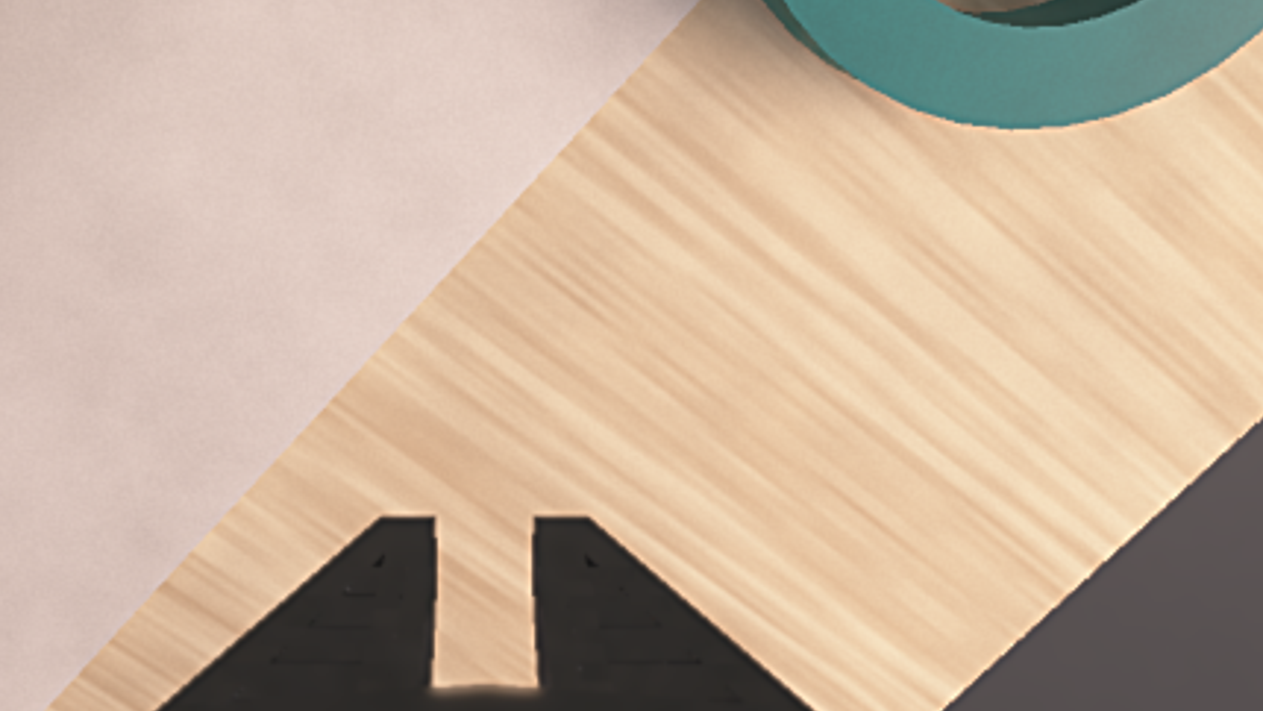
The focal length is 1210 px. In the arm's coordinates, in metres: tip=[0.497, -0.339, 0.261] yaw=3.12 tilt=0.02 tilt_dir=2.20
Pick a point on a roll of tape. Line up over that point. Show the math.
Roll of tape: pixel (1117, 24)
Spot straight below the gripper: (471, 122)
Offset right in the image ≈ 0.119 m
Offset up in the image ≈ 0.022 m
Image right, in the arm's axes = (cos(yaw), sin(yaw)) = (cos(3.12), sin(3.12)) = (-1.000, 0.022)
Image up, in the arm's axes = (-sin(yaw), cos(yaw)) = (-0.022, -1.000)
Move = offset right × image right + offset up × image up = 0.119 × (-1.000, 0.022) + 0.022 × (-0.022, -1.000) = (-0.119, -0.019) m
Goal = tip + move = (0.497, -0.339) + (-0.119, -0.019) = (0.378, -0.358) m
Length of the move = √((-0.119)² + (-0.019)²) = 0.121 m
Lined up before moving (within 0.02 m)? 0.121 ≥ 0.02, so no
